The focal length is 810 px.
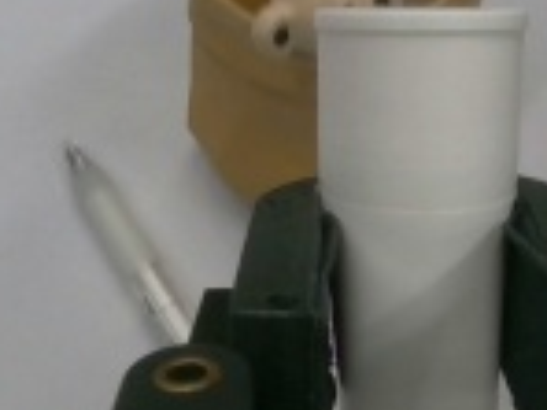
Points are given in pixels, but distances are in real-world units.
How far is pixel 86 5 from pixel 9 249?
0.325 feet

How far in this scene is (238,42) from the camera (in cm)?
18.6

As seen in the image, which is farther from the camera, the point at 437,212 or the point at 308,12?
the point at 308,12

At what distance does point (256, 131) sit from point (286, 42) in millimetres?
49

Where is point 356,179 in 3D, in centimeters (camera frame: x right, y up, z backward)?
(0.9, 0.3, -8.2)

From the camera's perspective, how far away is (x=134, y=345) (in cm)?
22.5

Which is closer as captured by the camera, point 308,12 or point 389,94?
point 389,94

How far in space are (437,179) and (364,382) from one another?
0.03 metres

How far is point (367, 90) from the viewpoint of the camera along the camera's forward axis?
79mm

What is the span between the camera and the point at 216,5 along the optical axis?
7.28 inches

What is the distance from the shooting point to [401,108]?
0.08m

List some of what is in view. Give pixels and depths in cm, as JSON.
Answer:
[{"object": "cup", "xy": [286, 108], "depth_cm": 19.6}, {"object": "white marker", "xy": [419, 127], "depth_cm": 7.7}, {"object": "silver pen", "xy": [127, 241], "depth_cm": 23.5}]

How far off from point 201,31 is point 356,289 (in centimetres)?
12.8

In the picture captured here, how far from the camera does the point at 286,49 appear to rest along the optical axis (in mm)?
163

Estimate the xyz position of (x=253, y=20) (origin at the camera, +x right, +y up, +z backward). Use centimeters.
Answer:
(-0.4, 4.1, -17.7)

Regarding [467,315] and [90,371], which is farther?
[90,371]

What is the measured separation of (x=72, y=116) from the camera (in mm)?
267

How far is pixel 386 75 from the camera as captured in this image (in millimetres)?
77
